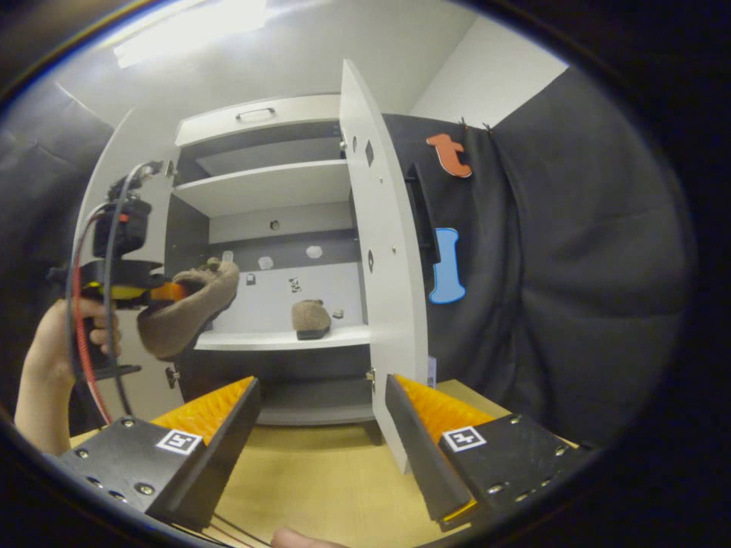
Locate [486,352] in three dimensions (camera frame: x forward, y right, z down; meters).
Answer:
(0.915, 0.543, 0.370)

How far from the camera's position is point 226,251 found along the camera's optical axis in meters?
0.712

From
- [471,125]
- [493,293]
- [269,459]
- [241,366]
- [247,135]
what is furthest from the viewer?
[471,125]

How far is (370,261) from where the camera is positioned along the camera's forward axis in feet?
1.330

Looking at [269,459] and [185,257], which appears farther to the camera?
[185,257]

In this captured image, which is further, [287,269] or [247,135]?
[287,269]

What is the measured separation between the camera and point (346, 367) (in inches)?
28.41

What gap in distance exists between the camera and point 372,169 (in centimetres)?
31.8

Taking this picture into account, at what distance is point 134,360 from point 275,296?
1.607 ft

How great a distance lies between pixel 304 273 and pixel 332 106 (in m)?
0.609

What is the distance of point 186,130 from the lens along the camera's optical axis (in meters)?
0.468

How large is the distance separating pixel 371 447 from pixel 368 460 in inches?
2.04

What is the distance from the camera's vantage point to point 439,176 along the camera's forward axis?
93.1 centimetres

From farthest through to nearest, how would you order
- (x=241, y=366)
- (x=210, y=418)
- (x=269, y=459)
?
(x=241, y=366) > (x=269, y=459) > (x=210, y=418)

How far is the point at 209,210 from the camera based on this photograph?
2.154 feet

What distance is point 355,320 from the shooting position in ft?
2.469

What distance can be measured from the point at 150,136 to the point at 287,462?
94.0cm

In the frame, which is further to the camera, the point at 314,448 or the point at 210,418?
the point at 314,448

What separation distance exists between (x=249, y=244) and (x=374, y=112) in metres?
0.628

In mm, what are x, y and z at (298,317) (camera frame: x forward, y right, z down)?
(470, -133, 99)

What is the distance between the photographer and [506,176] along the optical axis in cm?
97.8

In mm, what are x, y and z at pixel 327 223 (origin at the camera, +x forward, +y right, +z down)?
(776, -122, -189)
